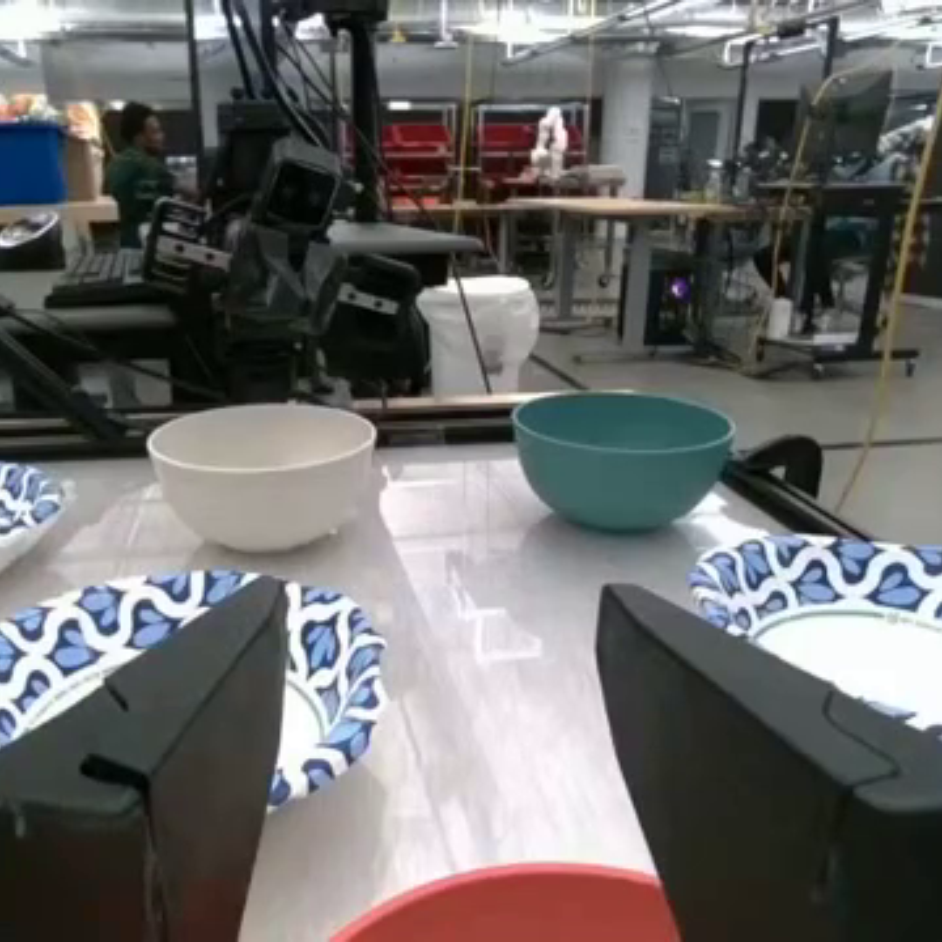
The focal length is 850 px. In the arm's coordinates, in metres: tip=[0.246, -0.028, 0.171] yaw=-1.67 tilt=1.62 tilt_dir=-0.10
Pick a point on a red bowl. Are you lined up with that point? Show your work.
Red bowl: pixel (527, 901)
Where the gripper would land if it went straight down: below the picture
Gap right in the picture ≈ 0.027 m
Gap up in the picture ≈ 0.067 m
Picture right, in the arm's axes = (cos(yaw), sin(yaw)) = (cos(-1.67), sin(-1.67)) = (-0.099, -0.995)
Picture up, in the arm's axes = (-sin(yaw), cos(yaw)) = (0.995, -0.099)
Move = gap right · picture right + gap up · picture up = 0.027 · (-0.099, -0.995) + 0.067 · (0.995, -0.099) = (0.064, -0.033) m
Goal = tip + move = (0.246, -0.028) + (0.064, -0.033) = (0.310, -0.061) m
Distance to move = √(0.064² + (-0.033)²) = 0.072 m
Lined up (within 0.02 m)? 0.072 ≥ 0.02, so no
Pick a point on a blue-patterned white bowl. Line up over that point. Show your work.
Blue-patterned white bowl: pixel (45, 655)
Where the gripper would land if it went straight down: below the picture
Gap right in the picture ≈ -0.163 m
Gap up in the picture ≈ 0.250 m
Picture right, in the arm's axes = (cos(yaw), sin(yaw)) = (cos(-1.67), sin(-1.67)) = (-0.099, -0.995)
Picture up, in the arm's axes = (-sin(yaw), cos(yaw)) = (0.995, -0.099)
Move = gap right · picture right + gap up · picture up = -0.163 · (-0.099, -0.995) + 0.250 · (0.995, -0.099) = (0.265, 0.137) m
Goal = tip + move = (0.246, -0.028) + (0.265, 0.137) = (0.511, 0.109) m
Distance to move = √(0.265² + 0.137²) = 0.298 m
Lined up to begin with (within 0.02 m)? 0.298 ≥ 0.02, so no
